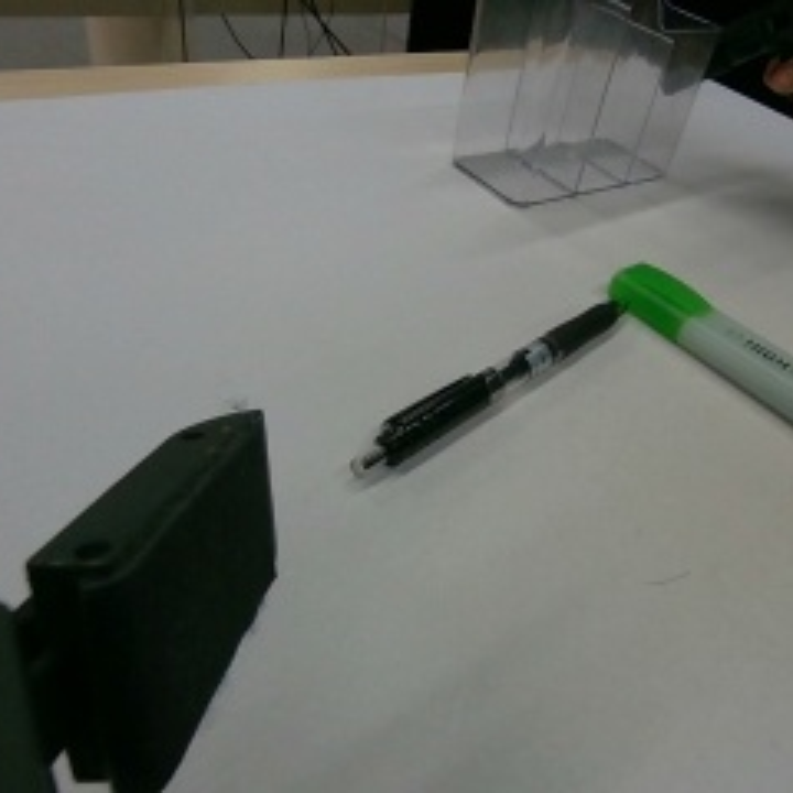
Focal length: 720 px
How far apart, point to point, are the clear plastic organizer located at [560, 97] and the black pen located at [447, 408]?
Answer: 8.3 inches.
